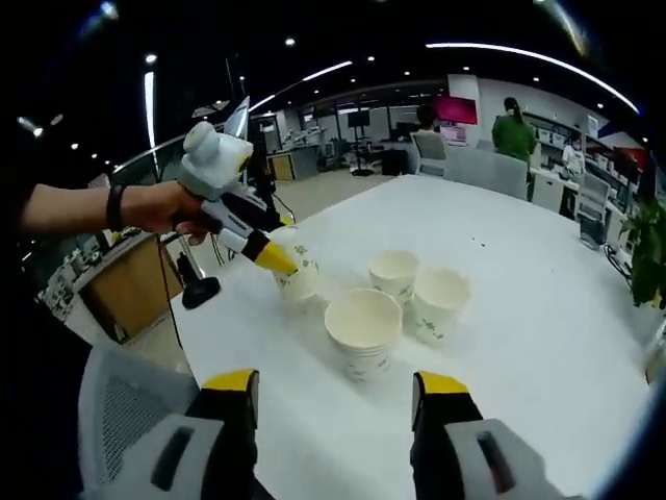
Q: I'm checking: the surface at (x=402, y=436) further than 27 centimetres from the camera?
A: no
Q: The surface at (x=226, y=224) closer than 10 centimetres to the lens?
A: no
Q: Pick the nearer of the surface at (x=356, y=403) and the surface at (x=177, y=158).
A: the surface at (x=356, y=403)
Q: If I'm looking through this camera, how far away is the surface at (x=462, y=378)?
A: 21.6 centimetres
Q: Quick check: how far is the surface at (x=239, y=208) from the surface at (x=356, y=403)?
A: 28.8 centimetres
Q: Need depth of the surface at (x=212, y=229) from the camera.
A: 20.9 centimetres
